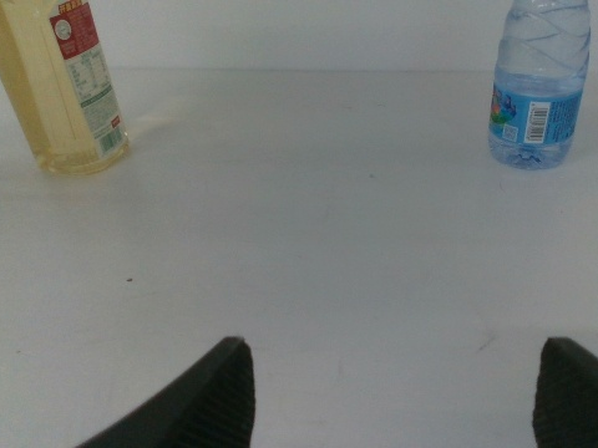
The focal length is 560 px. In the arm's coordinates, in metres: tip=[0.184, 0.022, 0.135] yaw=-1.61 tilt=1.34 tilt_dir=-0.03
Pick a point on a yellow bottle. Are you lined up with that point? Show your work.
Yellow bottle: pixel (62, 87)
Spot straight below the gripper: below the picture
Offset right in the picture ≈ -0.227 m
Offset up in the picture ≈ 0.306 m
Picture right, in the arm's axes = (cos(yaw), sin(yaw)) = (cos(-1.61), sin(-1.61)) = (-0.039, -0.999)
Picture up, in the arm's axes = (-sin(yaw), cos(yaw)) = (0.999, -0.039)
Move = offset right · picture right + offset up · picture up = -0.227 · (-0.039, -0.999) + 0.306 · (0.999, -0.039) = (0.315, 0.215) m
New position = tip + move = (0.184, 0.022) + (0.315, 0.215) = (0.499, 0.237) m
Length of the move = √(0.315² + 0.215²) = 0.381 m
Lined up (within 0.02 m)? 0.381 ≥ 0.02, so no
